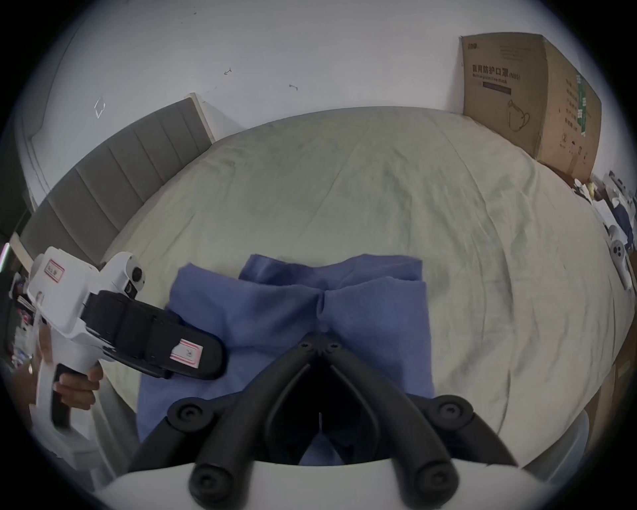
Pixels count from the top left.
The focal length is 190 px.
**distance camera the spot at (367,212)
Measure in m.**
0.204 meters

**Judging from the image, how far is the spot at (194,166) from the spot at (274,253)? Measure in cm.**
69.7 centimeters

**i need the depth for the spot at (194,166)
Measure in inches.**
23.5 inches

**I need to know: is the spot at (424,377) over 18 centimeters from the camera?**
no

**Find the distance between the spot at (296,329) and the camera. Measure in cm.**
12.3 centimeters

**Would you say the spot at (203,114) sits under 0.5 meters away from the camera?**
no

